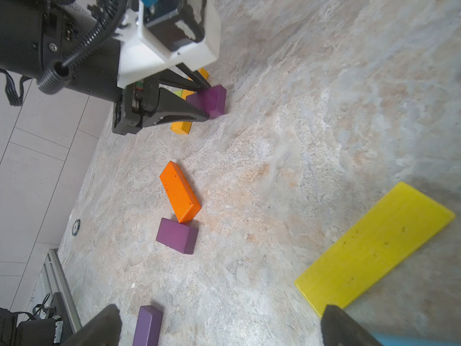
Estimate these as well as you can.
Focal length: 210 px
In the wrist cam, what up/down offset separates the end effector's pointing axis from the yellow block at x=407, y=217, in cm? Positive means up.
+2.4
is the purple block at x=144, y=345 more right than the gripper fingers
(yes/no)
No
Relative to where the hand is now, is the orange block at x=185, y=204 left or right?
left
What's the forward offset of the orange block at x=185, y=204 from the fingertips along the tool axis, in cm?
15.6
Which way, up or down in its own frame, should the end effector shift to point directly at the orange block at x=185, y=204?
down
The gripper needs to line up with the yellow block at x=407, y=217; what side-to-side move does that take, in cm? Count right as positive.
+10.7
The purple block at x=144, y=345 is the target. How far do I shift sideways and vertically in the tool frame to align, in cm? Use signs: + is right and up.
(-8.7, -15.8)
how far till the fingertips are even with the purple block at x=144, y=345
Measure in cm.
7.6
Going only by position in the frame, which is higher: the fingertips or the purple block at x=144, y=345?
The fingertips
